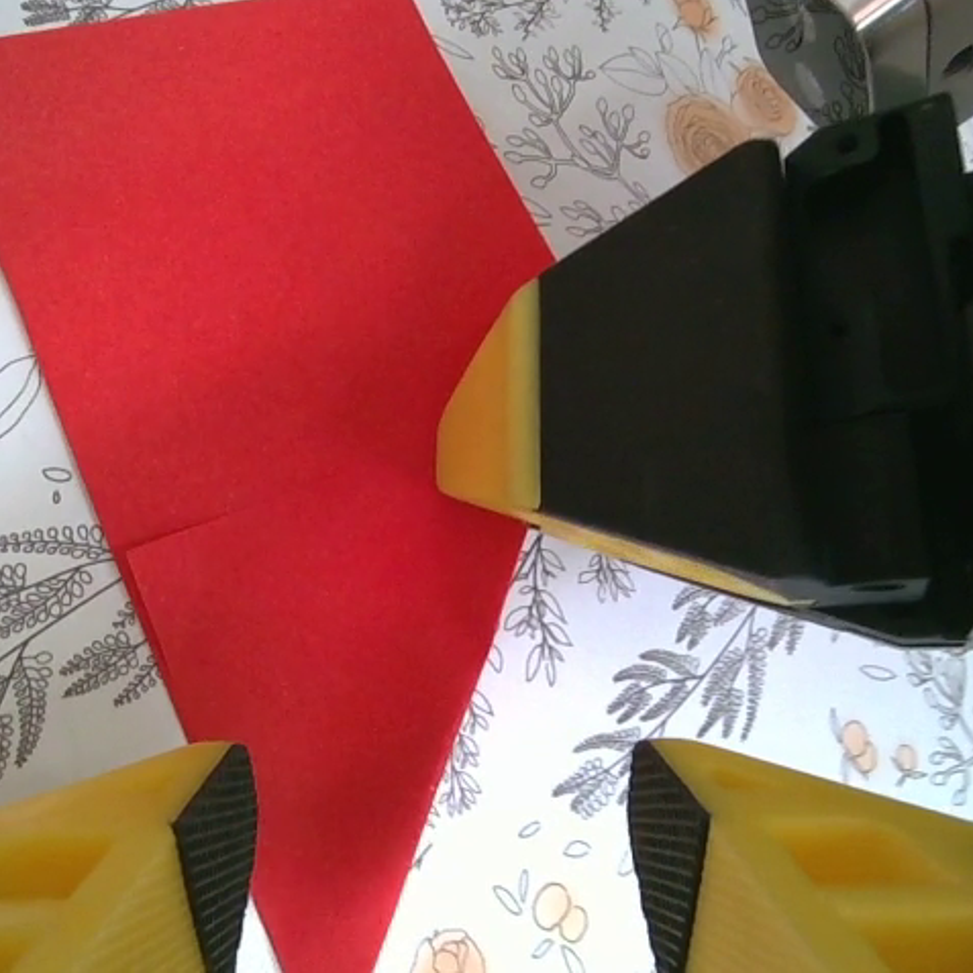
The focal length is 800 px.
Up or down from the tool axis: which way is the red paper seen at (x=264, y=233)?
Up.
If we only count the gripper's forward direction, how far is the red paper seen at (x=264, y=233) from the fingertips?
Around 102mm.
